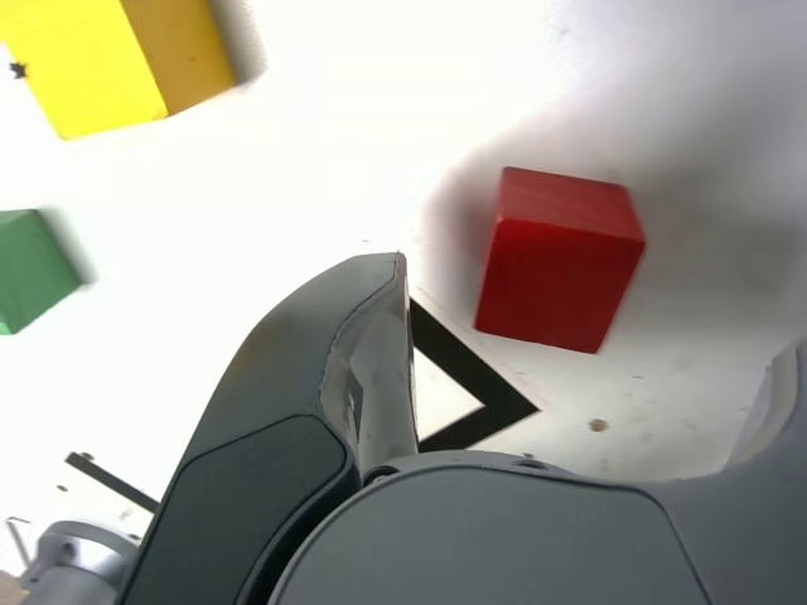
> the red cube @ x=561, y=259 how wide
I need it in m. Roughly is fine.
0.04 m
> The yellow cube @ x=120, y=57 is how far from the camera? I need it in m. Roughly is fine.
0.13 m
